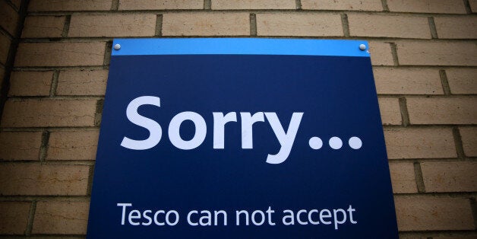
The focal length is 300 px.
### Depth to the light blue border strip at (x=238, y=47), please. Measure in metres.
Somewhere near 0.734 metres.

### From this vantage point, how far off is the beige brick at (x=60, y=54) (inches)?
Its depth is about 28.8 inches.

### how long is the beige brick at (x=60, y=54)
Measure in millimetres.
It's 210 millimetres long.

